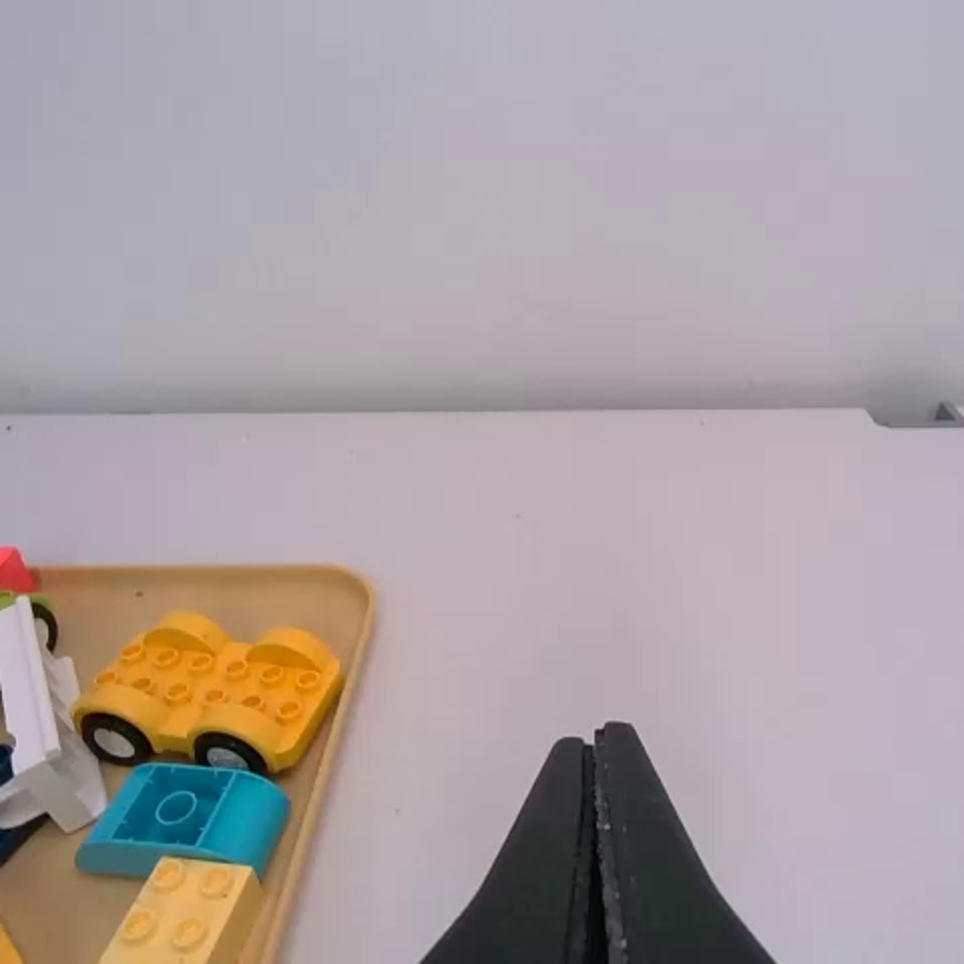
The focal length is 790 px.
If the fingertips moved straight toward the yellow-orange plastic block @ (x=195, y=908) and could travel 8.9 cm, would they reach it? no
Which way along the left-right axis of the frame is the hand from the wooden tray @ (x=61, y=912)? right
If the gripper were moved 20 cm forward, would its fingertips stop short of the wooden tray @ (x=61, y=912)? no
